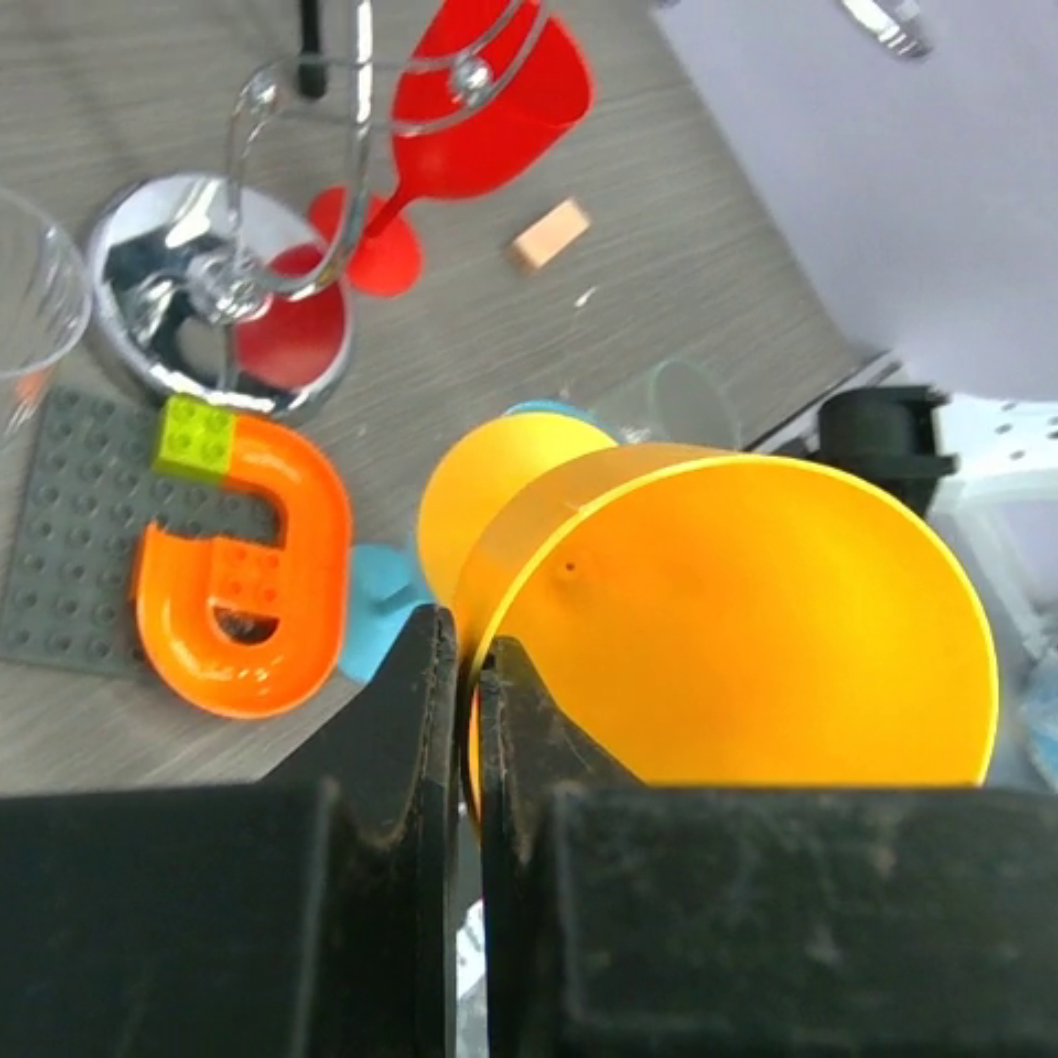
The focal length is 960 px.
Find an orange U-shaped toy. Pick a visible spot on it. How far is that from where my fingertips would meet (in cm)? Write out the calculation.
Where the fingertips would meet: pixel (475, 648), depth ≈ 14.9 cm
Orange U-shaped toy: pixel (219, 578), depth ≈ 42.6 cm
Ahead = object depth − fingertip depth = 42.6 − 14.9 = 27.7 cm
Right of the fingertips ≈ -12.1 cm
Down from the fingertips ≈ 0.3 cm
Distance = √(ahead² + right² + down²) = √(27.7² + (-12.1)² + 0.3²) = 30.2 cm
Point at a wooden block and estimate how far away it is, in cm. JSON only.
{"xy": [556, 230], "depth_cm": 65.9}
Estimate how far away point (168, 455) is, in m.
0.431
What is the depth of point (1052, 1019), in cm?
3.0
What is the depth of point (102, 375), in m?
0.456
